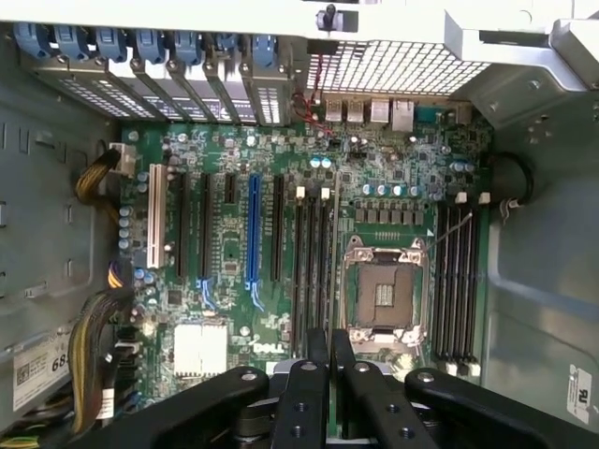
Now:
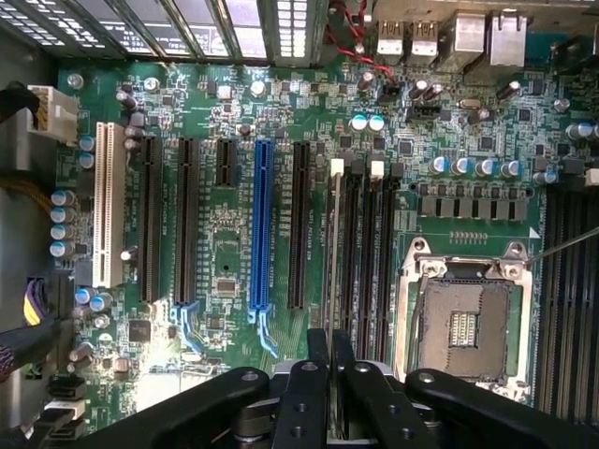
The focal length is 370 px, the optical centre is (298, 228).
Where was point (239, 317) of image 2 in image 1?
[239, 287]
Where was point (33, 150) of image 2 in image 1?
[107, 181]
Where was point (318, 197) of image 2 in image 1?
[290, 210]
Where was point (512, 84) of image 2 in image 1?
[411, 138]
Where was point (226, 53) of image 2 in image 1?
[230, 118]
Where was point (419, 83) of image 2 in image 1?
[352, 138]
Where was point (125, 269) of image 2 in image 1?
[165, 257]
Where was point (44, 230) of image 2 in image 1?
[113, 232]
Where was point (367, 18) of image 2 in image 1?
[317, 101]
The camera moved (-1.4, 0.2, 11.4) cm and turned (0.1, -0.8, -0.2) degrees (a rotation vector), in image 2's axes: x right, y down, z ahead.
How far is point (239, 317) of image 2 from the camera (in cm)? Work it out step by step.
Match in image 1: (239, 287)
Lens distortion: small
Without the rotation = (239, 287) rotated by (-0.1, 0.8, 0.2) degrees = (244, 287)
Parallax in y = 287 - 317 = -30 px
Pixels from centre = 287 - 228 = 59 px
Depth = (focal length * move down - pixels from centre * move ahead) / parallax = (370 * 0.2 - 59 * 11.4) / (-30) = (74 - 672.6) / (-30) = -598.6 / (-30) = 20.0 cm
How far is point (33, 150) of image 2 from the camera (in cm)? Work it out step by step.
Match in image 1: (107, 181)
Lens distortion: small
Without the rotation = (107, 181) rotated by (-0.1, 0.8, 0.2) degrees = (114, 181)
Parallax in x = 114 - 33 = 81 px
Pixels from centre = 114 - 298 = -184 px
Depth = (focal length * move right - pixels from centre * move ahead) / parallax = (370 * (-1.4) - (-184) * 11.4) / 81 = (-518 - (-2097.6)) / 81 = 1579.6 / 81 = 19.5 cm
